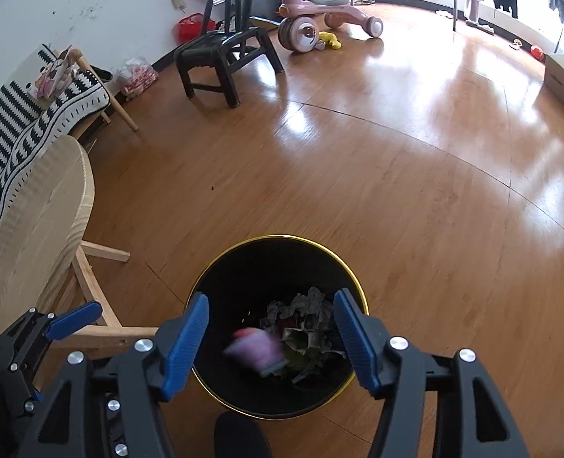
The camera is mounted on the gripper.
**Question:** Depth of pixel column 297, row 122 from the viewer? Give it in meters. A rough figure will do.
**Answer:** 0.82 m.

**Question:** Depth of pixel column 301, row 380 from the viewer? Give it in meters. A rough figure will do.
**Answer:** 0.41 m.

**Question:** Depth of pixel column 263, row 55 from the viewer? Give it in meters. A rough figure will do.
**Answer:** 1.20 m.

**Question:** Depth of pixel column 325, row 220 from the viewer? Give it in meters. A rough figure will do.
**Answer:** 0.62 m.

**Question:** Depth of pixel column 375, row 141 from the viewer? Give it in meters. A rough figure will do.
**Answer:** 0.70 m.

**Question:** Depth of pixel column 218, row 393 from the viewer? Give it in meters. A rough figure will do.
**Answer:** 0.26 m.

